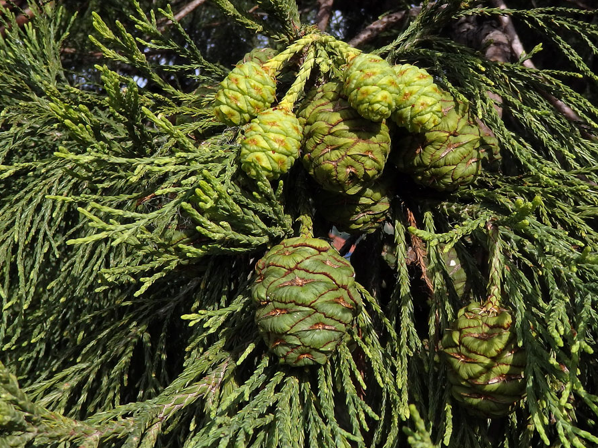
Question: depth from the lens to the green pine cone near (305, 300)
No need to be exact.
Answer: Close to 252 mm.

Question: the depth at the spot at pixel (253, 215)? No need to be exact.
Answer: Its depth is about 263 mm.

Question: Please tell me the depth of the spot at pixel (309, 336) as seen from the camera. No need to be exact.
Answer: About 253 mm.

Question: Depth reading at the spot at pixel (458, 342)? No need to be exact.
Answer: Looks like 256 mm.

